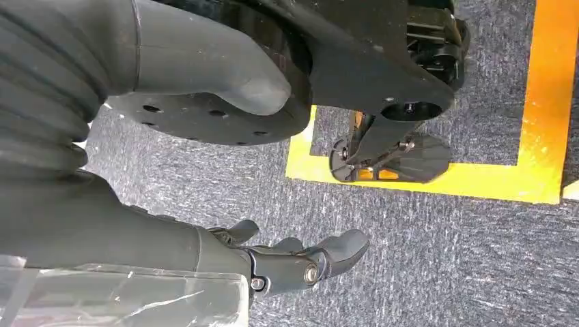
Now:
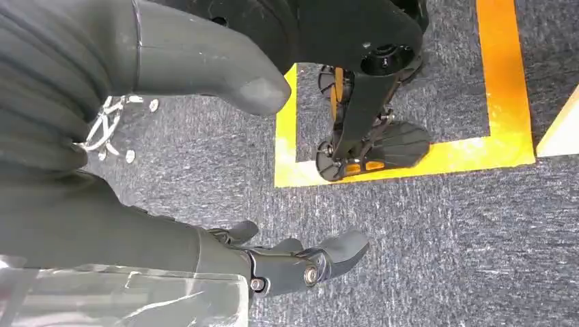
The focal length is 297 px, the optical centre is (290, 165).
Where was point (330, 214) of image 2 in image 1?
[336, 214]
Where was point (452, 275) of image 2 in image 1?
[446, 298]
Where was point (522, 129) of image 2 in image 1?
[554, 165]
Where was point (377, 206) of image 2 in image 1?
[384, 216]
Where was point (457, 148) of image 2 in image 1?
[478, 172]
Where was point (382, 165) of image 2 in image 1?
[395, 176]
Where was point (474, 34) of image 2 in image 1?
[524, 47]
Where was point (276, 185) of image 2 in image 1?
[287, 175]
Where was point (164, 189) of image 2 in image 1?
[178, 159]
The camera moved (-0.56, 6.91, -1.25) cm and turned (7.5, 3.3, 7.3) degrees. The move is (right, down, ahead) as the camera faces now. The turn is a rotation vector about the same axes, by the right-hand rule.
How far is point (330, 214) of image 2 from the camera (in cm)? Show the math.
Same point in image 1: (336, 214)
Lens distortion: small
With the camera's turn undone = (336, 214) rotated by (-7.5, -3.3, -7.3) degrees = (328, 249)
Disparity in y = 249 - 214 = 35 px
Pixels from centre = 249 - 165 = 84 px
Depth = (focal length · move down - pixels from centre · move ahead) / disparity = (297 · 6.91 - 84 · (-1.25)) / 35 = (2052.27 - (-105)) / 35 = 2157.27 / 35 = 61.6 cm
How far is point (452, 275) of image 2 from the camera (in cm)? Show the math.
Same point in image 1: (446, 298)
Lens distortion: small
With the camera's turn undone = (446, 298) rotated by (-7.5, -3.3, -7.3) degrees = (453, 321)
Disparity in y = 321 - 275 = 46 px
Pixels from centre = 321 - 165 = 156 px
Depth = (focal length · move down - pixels from centre · move ahead) / disparity = (297 · 6.91 - 156 · (-1.25)) / 46 = (2052.27 - (-195)) / 46 = 2247.27 / 46 = 48.9 cm
